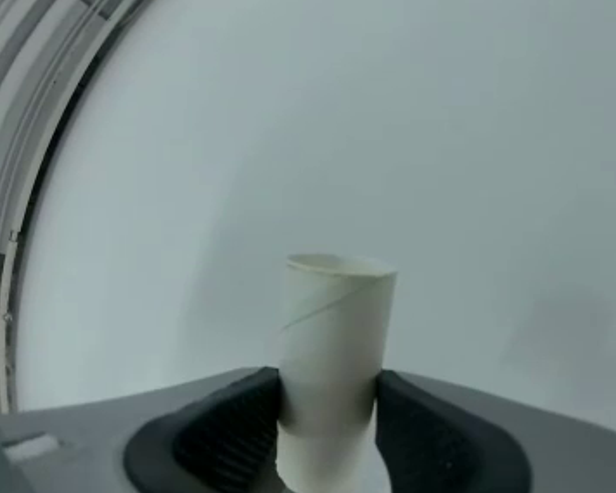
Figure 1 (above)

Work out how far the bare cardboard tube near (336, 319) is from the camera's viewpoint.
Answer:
9.1 cm
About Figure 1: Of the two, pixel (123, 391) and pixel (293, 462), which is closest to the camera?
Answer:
pixel (293, 462)
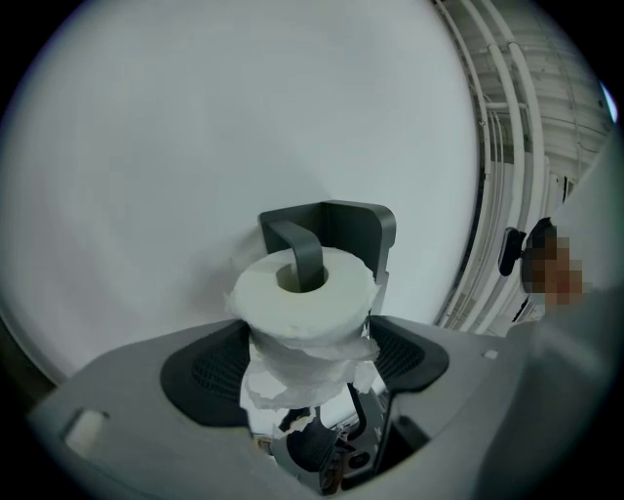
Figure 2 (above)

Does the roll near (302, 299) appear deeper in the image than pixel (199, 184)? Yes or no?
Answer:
no
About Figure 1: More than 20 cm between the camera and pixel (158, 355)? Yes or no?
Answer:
yes
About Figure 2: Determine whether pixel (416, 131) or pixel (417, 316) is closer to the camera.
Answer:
pixel (416, 131)
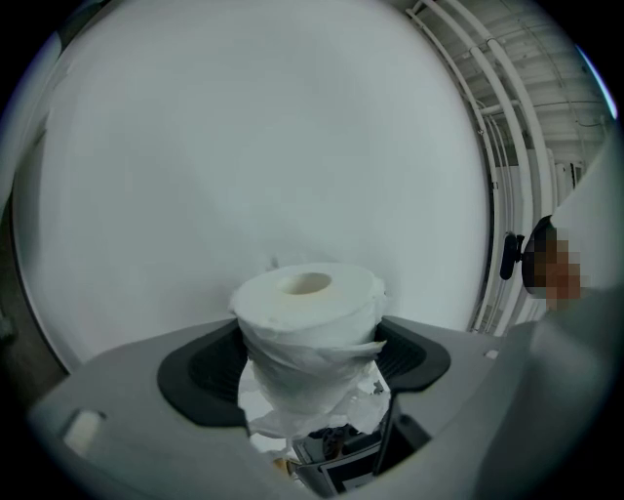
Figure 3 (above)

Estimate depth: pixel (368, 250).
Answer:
29.6 cm
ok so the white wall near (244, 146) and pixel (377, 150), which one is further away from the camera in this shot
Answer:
pixel (377, 150)
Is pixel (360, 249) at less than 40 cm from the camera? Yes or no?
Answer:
yes
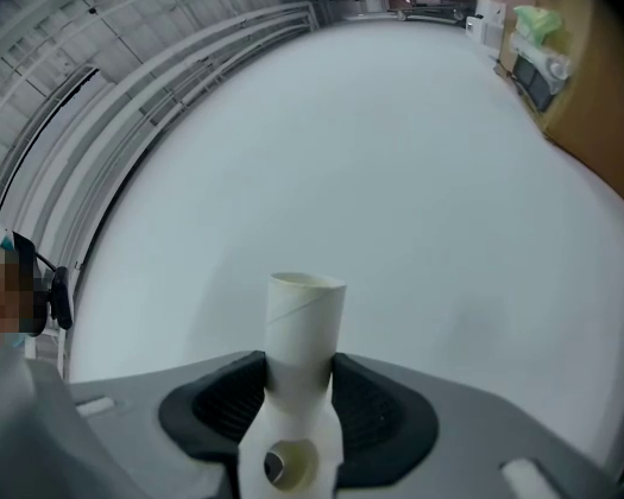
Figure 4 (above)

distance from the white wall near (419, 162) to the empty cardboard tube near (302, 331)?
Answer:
34.4 cm
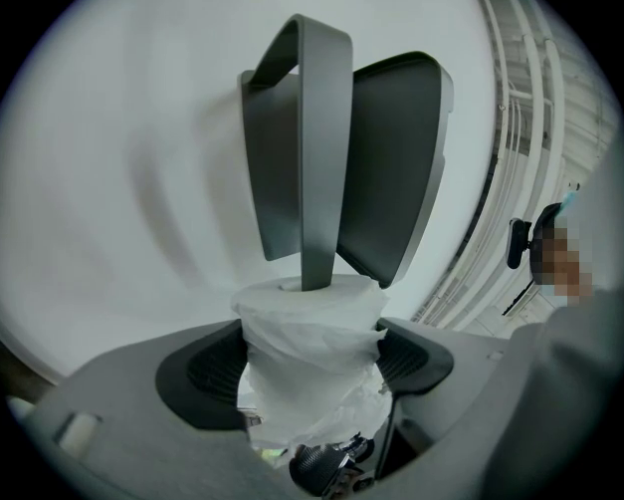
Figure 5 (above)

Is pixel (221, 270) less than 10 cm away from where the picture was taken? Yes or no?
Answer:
no
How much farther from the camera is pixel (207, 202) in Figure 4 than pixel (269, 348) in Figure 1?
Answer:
17.1 cm
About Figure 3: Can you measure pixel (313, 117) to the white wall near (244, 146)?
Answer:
13.7 cm
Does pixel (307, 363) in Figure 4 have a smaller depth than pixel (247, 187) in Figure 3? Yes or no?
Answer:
yes
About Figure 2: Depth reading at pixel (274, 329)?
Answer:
5.7 cm
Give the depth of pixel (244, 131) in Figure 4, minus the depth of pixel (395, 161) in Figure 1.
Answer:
30.7 cm
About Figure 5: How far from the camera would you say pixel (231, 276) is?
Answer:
17.9 cm
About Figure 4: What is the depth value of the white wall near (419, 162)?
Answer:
28.7 cm
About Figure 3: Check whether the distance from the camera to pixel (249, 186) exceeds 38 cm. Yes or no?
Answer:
no
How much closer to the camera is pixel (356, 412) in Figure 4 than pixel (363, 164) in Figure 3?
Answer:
19.4 cm
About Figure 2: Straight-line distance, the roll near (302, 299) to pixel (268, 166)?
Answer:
14.6 cm
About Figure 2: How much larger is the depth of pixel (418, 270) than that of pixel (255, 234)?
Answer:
28.9 cm
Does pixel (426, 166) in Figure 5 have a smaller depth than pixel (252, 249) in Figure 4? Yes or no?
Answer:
yes
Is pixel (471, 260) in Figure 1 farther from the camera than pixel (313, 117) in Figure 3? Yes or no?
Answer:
no
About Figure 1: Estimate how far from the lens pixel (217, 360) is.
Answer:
28.0 cm
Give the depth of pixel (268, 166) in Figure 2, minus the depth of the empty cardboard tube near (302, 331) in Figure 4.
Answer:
6.0 cm
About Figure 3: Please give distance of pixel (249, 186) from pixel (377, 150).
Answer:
27.1 cm
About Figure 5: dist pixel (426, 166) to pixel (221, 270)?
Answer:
22.1 cm
